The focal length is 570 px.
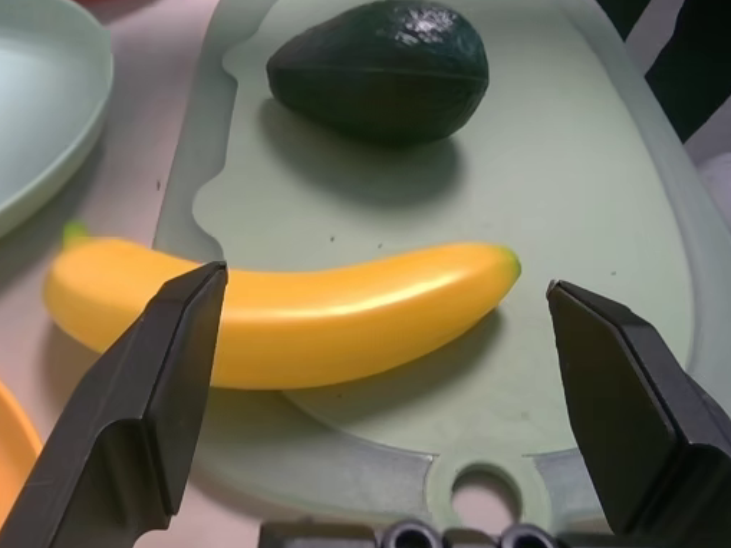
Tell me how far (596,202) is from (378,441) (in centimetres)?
13.0

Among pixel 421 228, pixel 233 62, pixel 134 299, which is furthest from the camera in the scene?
pixel 233 62

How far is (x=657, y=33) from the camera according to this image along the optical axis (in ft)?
5.67

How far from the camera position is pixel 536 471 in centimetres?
15.8

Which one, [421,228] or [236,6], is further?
[236,6]

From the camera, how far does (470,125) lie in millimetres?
252

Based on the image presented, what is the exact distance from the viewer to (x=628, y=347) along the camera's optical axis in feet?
0.31

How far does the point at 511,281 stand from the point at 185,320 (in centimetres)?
11.0

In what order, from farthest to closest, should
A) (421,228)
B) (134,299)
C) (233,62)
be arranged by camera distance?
1. (233,62)
2. (421,228)
3. (134,299)

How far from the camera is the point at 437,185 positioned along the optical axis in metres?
0.23

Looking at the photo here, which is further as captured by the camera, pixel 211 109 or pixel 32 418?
pixel 211 109

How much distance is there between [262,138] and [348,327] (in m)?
0.12

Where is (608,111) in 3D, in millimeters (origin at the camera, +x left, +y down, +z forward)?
(-110, -74, 260)

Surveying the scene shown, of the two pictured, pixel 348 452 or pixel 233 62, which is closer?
pixel 348 452

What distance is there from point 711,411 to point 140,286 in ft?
0.44

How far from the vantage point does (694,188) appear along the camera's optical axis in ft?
0.76

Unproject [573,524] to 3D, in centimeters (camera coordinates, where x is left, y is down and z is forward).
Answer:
(-5.5, 6.6, 15.2)

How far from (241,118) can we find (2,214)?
0.355 feet

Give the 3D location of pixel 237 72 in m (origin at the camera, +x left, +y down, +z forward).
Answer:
(0.062, -0.098, 0.271)

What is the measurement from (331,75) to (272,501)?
0.483ft

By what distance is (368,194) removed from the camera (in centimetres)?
22.5

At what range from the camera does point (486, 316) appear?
19.0cm

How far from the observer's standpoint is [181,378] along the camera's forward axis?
91mm
